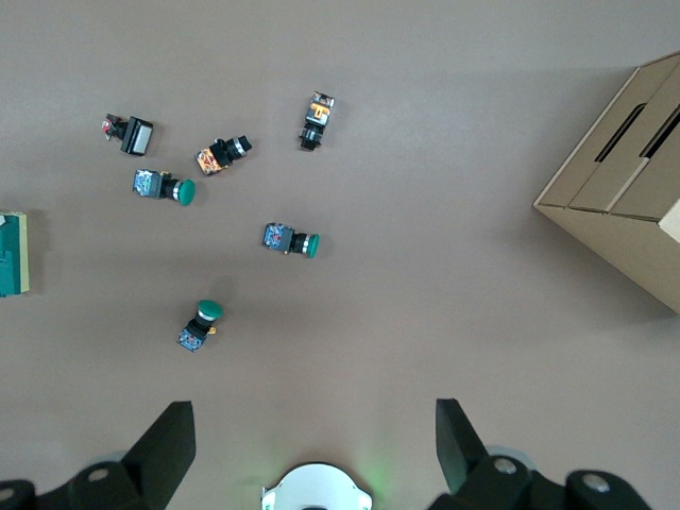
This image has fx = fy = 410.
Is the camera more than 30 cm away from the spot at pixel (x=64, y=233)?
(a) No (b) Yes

(b)

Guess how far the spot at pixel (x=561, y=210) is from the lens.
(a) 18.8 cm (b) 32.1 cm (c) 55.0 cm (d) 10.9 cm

(c)

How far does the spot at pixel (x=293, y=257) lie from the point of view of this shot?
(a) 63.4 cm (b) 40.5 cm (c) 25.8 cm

(a)

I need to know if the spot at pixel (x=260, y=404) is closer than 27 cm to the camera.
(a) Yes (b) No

(b)

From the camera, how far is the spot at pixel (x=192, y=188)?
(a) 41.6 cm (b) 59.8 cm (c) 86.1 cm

(b)

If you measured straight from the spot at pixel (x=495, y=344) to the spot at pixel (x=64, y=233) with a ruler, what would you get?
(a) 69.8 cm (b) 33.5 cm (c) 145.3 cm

(a)

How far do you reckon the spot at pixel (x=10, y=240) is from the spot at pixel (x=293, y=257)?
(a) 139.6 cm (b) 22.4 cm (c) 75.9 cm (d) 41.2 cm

(d)

